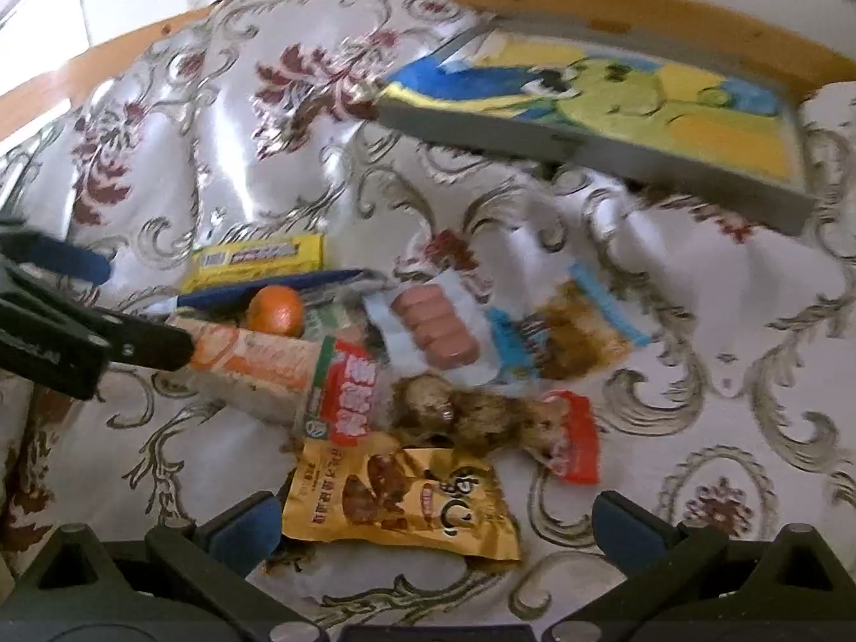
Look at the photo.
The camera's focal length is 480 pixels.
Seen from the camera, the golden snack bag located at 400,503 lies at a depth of 20.4 centimeters.
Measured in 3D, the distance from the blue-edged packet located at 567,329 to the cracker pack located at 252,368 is 17.8 centimeters.
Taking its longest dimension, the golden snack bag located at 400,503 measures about 9.9 centimeters.
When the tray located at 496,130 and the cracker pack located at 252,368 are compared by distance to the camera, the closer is the cracker pack.
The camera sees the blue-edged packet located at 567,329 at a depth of 27.6 centimeters.
